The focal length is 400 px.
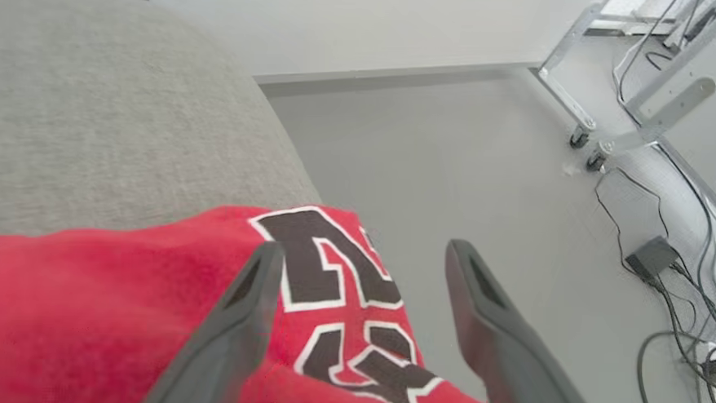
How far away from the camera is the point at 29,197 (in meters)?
0.18

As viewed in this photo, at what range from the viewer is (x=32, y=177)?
0.19 meters

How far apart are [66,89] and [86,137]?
0.128 feet

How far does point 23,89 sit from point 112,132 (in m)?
0.06

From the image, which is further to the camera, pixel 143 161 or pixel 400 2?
pixel 400 2

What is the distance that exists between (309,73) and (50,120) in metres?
0.47

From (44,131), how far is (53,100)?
25 millimetres

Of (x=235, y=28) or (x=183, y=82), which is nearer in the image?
(x=183, y=82)

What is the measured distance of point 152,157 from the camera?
21.9cm

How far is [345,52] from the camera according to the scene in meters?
0.64

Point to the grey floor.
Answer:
(453,158)

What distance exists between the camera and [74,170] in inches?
7.84

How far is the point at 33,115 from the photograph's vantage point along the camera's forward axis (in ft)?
0.68

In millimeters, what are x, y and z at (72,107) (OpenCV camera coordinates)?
(-161, -53, 219)

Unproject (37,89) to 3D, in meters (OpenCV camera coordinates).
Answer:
(-0.181, -0.063, 0.218)

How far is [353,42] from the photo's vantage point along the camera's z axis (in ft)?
2.05

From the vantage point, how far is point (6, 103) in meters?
0.21
